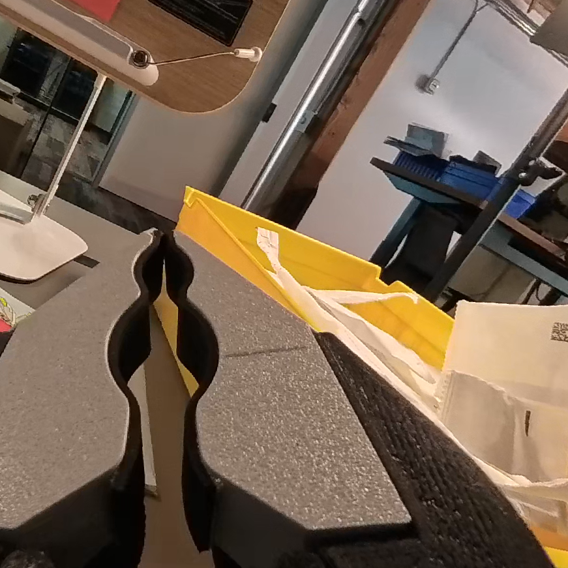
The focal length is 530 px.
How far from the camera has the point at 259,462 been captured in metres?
0.074

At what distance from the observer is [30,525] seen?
0.194ft

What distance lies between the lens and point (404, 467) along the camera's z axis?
7.7 cm

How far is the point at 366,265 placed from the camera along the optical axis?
51.8 cm

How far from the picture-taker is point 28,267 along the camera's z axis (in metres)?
0.346

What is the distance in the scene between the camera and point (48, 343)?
8.7 cm

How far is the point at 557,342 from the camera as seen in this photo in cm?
34.8

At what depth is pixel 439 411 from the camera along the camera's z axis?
31.2 cm
